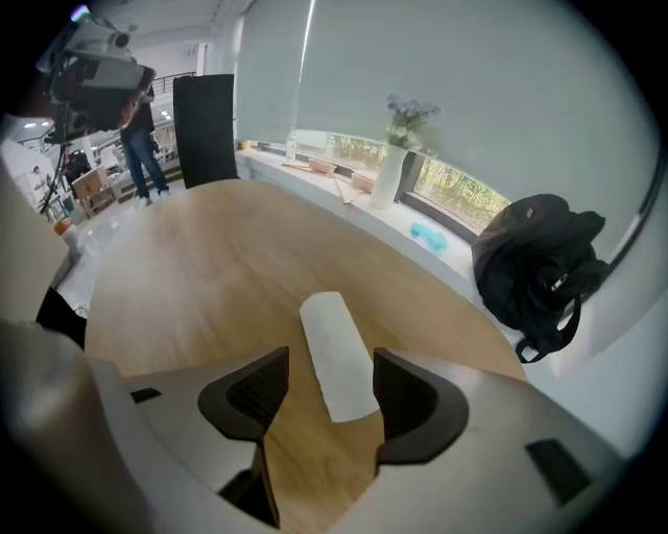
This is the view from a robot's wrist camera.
Guess how far the trash seen at <335, 350> is from the lens. (Unit: mm) Number only. 114
What's the z-distance of the spot at <312, 153> from the camera in mm? Number only. 1011
Can you tell how far the spot at <403, 152> is from the camera in mm? Number only. 441
Quick one: depth of the spot at <222, 146> in mm? Number only. 779
closer to camera: the spot at <288, 262> or the spot at <363, 354>? spot at <363, 354>
